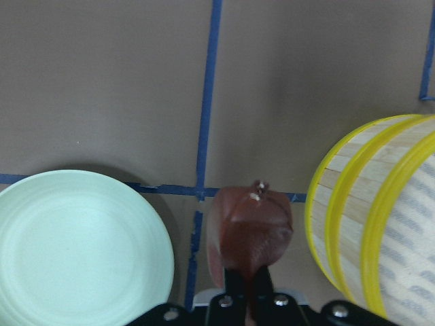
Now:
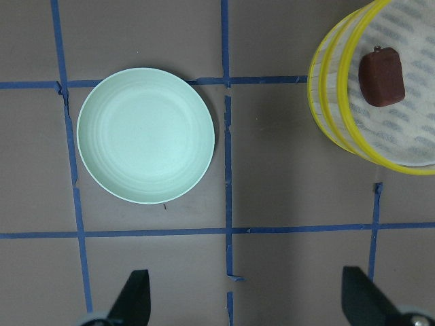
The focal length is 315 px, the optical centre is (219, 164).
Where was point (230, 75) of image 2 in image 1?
[206, 185]
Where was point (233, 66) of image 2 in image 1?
[211, 174]
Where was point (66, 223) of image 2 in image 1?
out of view
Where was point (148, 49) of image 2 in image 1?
[92, 139]
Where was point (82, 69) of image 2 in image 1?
out of view
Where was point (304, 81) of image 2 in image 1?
[302, 200]
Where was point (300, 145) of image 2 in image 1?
[289, 282]
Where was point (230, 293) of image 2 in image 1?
out of view
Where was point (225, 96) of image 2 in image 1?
[196, 212]
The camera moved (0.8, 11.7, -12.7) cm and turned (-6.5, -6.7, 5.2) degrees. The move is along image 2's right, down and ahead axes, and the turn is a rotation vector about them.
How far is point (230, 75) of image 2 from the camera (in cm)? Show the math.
Same point in image 1: (206, 185)
Lens distortion: small
With the camera's turn undone = (206, 185) rotated by (6.5, 6.7, -5.2) degrees = (243, 149)
Parallax in y = 149 - 75 = 74 px
Pixels from centre = 149 - 164 = -15 px
Depth = (focal length * move down - pixels from centre * move ahead) / parallax = (315 * 11.7 - (-15) * (-12.7)) / 74 = (3685.5 - 190.5) / 74 = 3495 / 74 = 47.2 cm
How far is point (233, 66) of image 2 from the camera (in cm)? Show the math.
Same point in image 1: (211, 174)
Lens distortion: small
With the camera's turn undone = (211, 174) rotated by (6.5, 6.7, -5.2) degrees = (247, 137)
Parallax in y = 137 - 66 = 71 px
Pixels from centre = 137 - 164 = -27 px
Depth = (focal length * move down - pixels from centre * move ahead) / parallax = (315 * 11.7 - (-27) * (-12.7)) / 71 = (3685.5 - 342.9) / 71 = 3342.6 / 71 = 47.1 cm
